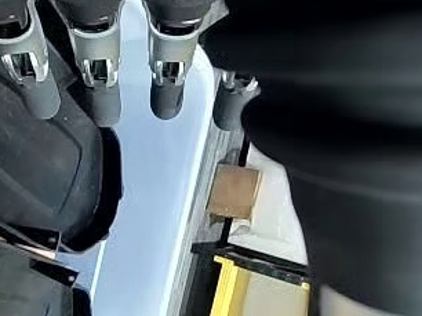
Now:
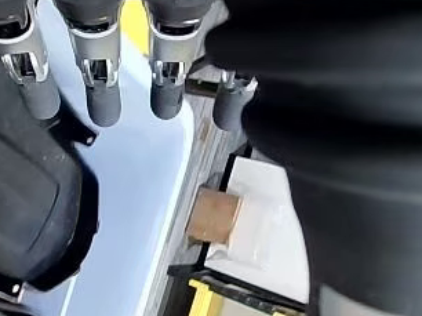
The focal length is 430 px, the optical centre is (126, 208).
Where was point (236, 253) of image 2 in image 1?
[259, 227]
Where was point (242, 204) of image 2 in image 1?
[262, 178]
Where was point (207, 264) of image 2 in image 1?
[231, 240]
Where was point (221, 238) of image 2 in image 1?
[243, 213]
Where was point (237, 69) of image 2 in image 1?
on the gripper
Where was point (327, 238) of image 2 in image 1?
on the gripper
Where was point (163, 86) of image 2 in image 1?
on the gripper
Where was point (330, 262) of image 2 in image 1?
on the gripper
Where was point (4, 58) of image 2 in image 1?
on the gripper
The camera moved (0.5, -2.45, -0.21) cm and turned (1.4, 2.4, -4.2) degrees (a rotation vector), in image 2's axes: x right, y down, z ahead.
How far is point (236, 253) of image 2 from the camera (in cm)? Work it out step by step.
Same point in image 1: (259, 227)
Lens distortion: small
With the camera's turn undone = (259, 227) rotated by (-1.4, -2.4, 4.2) degrees = (238, 246)
Disparity in y = 246 - 253 = -7 px, too small to triangulate
Depth: about 140.0 cm
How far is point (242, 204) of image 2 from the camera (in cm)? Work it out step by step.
Same point in image 1: (262, 178)
Lens distortion: small
With the camera's turn undone = (262, 178) rotated by (-1.4, -2.4, 4.2) degrees = (244, 198)
Disparity in y = 198 - 204 = -6 px, too small to triangulate
Depth: about 139.5 cm
